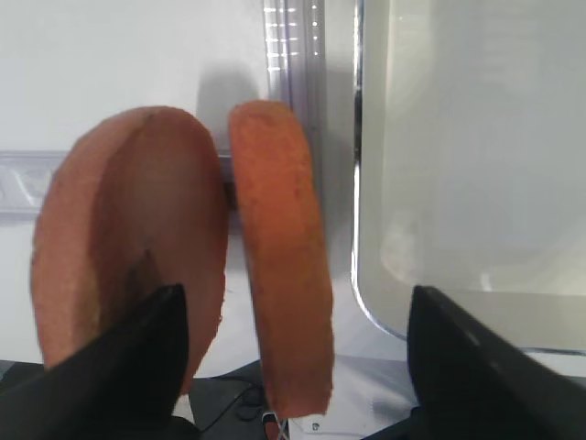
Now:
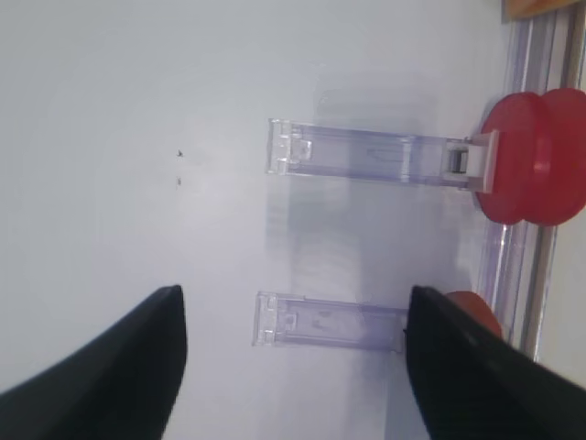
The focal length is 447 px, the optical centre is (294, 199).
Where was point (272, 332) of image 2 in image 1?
out of view
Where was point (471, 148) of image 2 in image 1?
out of view
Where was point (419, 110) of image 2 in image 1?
out of view
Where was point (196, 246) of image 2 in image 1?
out of view
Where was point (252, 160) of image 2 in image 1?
out of view
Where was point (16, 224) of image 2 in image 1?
out of view
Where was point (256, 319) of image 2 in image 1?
out of view
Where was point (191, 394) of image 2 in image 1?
out of view
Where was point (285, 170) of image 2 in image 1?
out of view
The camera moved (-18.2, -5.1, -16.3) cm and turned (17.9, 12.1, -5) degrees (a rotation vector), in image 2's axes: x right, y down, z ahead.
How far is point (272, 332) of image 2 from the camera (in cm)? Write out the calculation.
In image 1: out of view, so can't triangulate
Depth ≈ 33.5 cm
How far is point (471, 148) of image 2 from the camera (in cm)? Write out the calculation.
In image 1: out of view, so can't triangulate
Depth ≈ 28.5 cm
